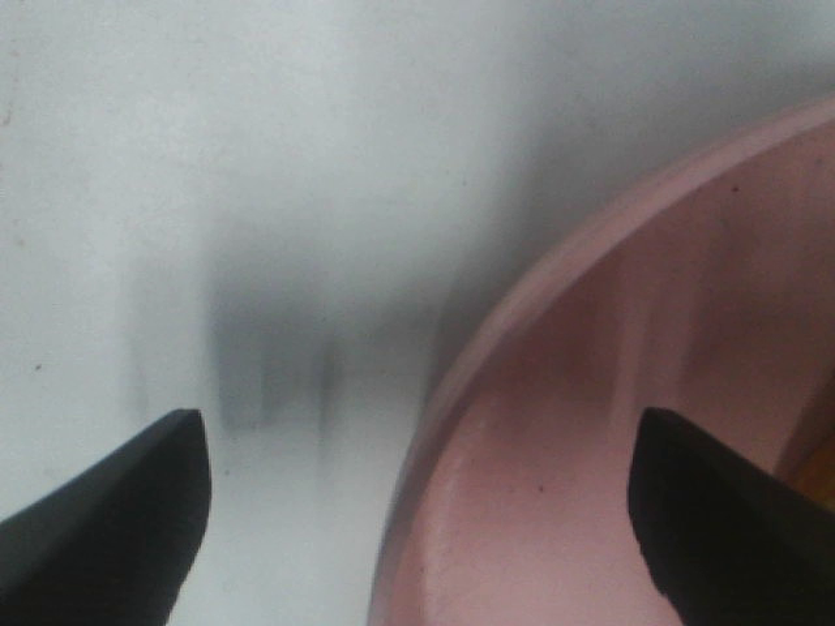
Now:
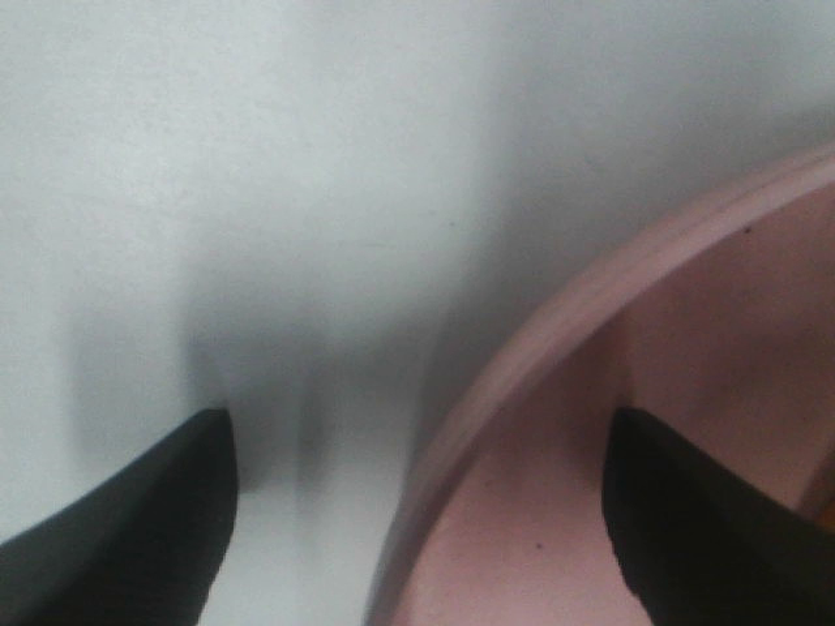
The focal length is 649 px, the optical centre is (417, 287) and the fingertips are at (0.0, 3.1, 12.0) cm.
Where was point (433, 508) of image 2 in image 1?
[438, 451]
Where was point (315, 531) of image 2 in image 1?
[336, 458]
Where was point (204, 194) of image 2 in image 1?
[240, 152]
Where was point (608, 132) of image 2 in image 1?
[608, 94]
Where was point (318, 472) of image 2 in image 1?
[338, 407]
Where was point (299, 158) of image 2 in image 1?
[326, 119]
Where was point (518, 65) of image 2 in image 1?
[525, 31]
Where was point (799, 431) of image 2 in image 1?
[784, 384]
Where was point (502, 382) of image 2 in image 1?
[503, 323]
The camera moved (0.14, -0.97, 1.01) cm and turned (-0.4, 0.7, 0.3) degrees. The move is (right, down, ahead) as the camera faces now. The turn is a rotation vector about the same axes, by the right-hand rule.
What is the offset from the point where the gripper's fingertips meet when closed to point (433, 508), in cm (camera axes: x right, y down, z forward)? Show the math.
Same point in image 1: (438, 451)
Lens distortion: small
With the camera's turn undone = (438, 451) rotated by (0.4, -0.7, -0.3) degrees = (431, 446)
Parallax in y = 446 - 508 = -62 px
Pixels from centre = 446 - 287 = 159 px
Depth = (focal length × move down - pixels from centre × move ahead) / parallax = (649 × (-0.97) - 159 × 1.01) / (-62) = (-629.53 - 160.59) / (-62) = -790.12 / (-62) = 12.7 cm
Right of the camera = (x - centre x) × depth / focal length = (433 - 417) × 12.7 / 649 = 0.3 cm
Down from the camera = (y - centre y) × depth / focal length = (508 - 287) × 12.7 / 649 = 4.3 cm
From the fingertips = (right, down, depth) - fingertips = (0.3, 4.3, 12.7) - (0.0, 3.1, 12.0) = (0.3, 1.2, 0.7) cm
Between the fingers? maybe
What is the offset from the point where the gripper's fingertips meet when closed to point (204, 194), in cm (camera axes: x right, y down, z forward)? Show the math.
Same point in image 1: (240, 152)
Lens distortion: small
With the camera's turn undone = (240, 152) rotated by (0.4, -0.7, -0.3) degrees = (230, 148)
Parallax in y = 148 - 194 = -46 px
Pixels from centre = 148 - 287 = -139 px
Depth = (focal length × move down - pixels from centre × move ahead) / parallax = (649 × (-0.97) - (-139) × 1.01) / (-46) = (-629.53 - (-140.39)) / (-46) = -489.14 / (-46) = 10.6 cm
Right of the camera = (x - centre x) × depth / focal length = (204 - 417) × 10.6 / 649 = -3.5 cm
Down from the camera = (y - centre y) × depth / focal length = (194 - 287) × 10.6 / 649 = -1.5 cm
From the fingertips = (right, down, depth) - fingertips = (-3.5, -1.5, 10.6) - (0.0, 3.1, 12.0) = (-3.5, -4.6, -1.4) cm
Between the fingers? no
